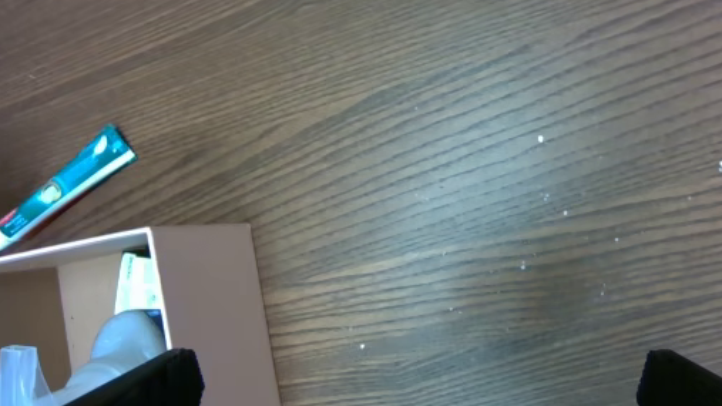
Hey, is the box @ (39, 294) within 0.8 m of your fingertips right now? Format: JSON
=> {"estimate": true}
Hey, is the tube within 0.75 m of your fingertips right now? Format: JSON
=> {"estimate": true}
